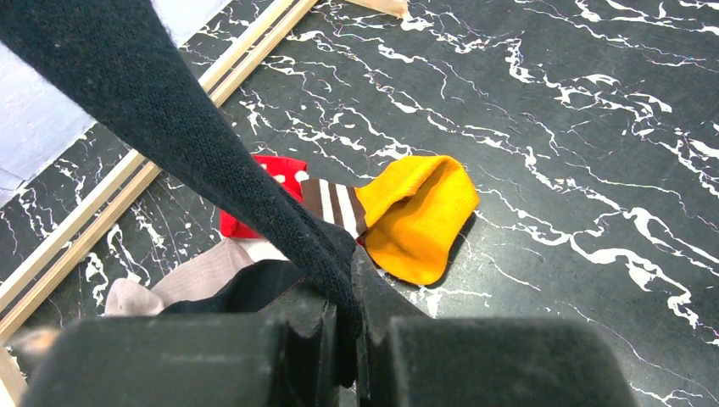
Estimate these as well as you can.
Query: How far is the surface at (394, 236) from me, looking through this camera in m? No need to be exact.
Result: About 0.33 metres.
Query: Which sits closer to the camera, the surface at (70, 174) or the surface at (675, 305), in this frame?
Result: The surface at (675, 305) is closest.
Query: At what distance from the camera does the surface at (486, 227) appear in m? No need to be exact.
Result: Its depth is about 0.33 metres.
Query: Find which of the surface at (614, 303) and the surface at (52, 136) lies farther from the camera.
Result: My answer is the surface at (52, 136).
